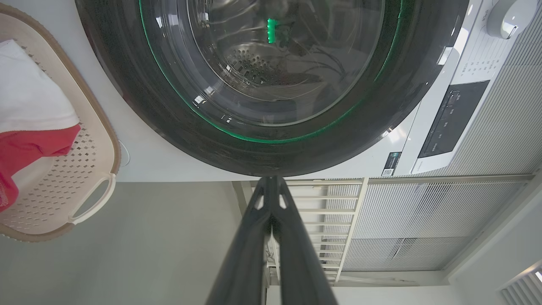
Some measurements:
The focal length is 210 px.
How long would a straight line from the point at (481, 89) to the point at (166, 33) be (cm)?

49.2 cm

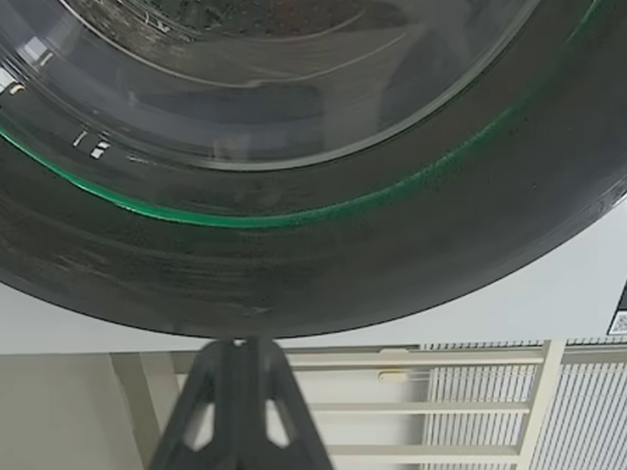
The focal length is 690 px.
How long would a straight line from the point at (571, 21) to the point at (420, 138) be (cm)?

8.3 cm

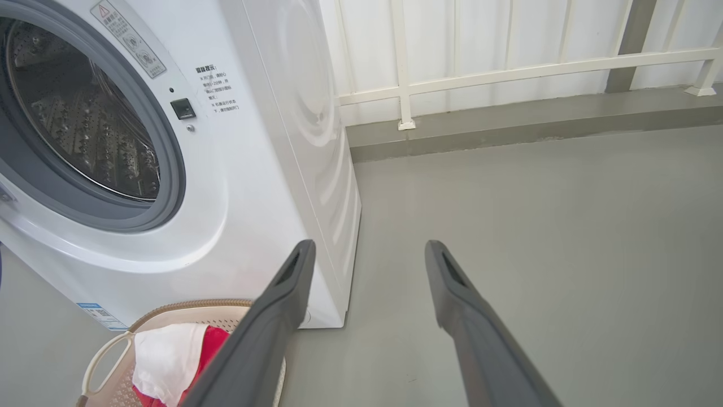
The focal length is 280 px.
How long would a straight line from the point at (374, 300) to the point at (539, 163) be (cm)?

70.6 cm

